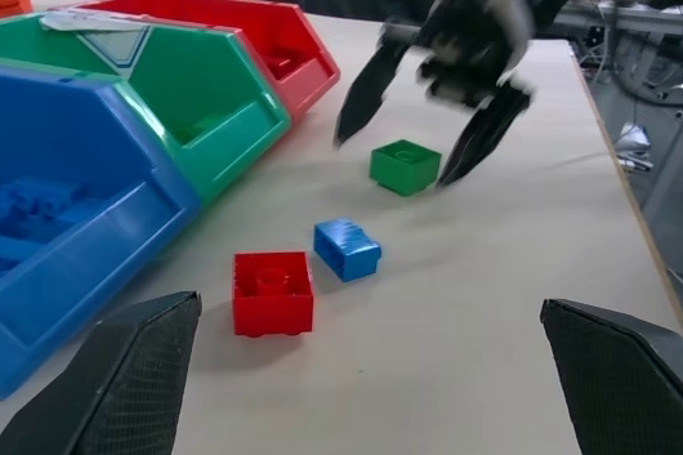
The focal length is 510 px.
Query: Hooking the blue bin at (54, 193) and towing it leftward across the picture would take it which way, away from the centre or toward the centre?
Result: Away from the centre
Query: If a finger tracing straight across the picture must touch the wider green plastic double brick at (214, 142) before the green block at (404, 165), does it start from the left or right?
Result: Left
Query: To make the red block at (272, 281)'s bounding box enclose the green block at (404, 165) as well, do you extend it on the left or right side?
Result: Right
